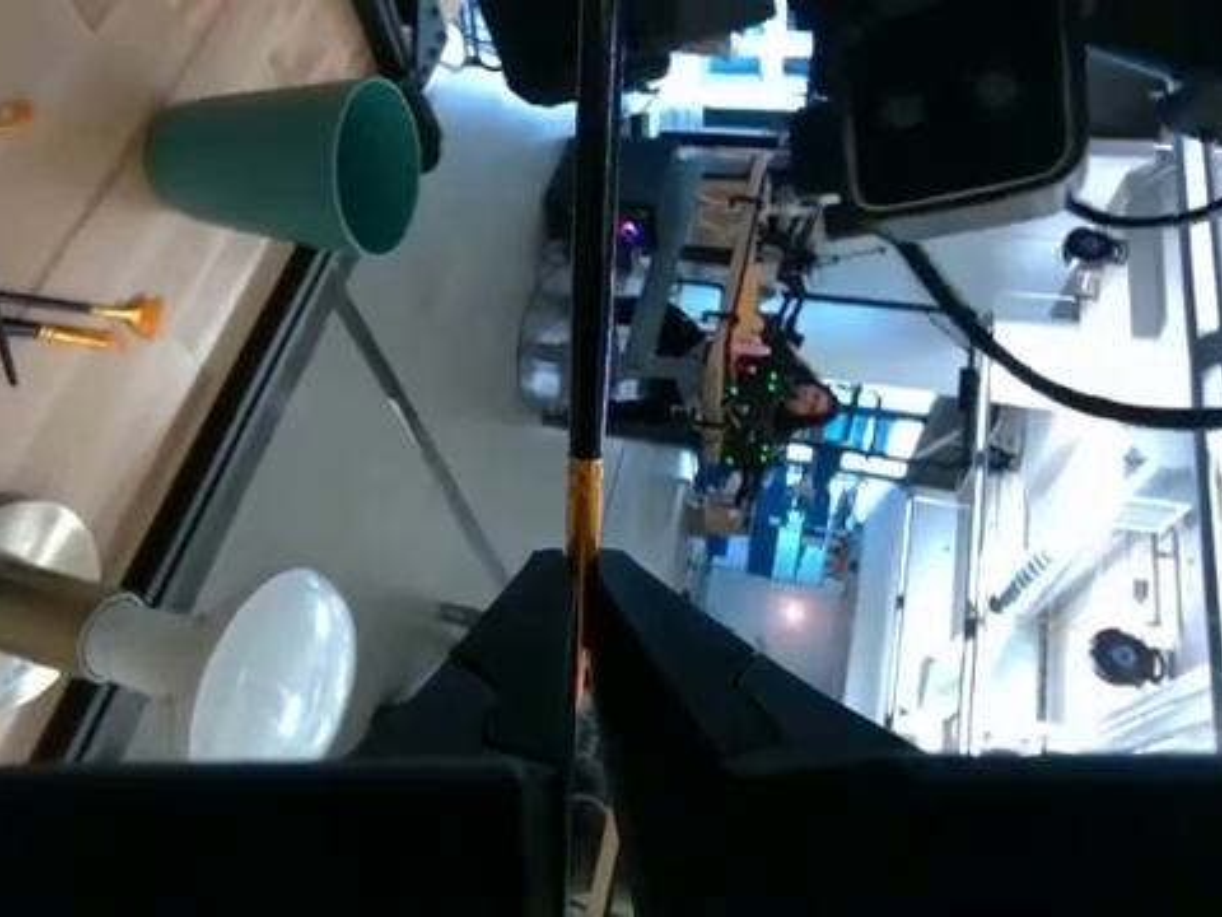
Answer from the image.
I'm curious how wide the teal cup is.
0.068 meters
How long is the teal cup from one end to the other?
0.138 meters
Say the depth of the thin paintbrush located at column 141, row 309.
0.434 meters
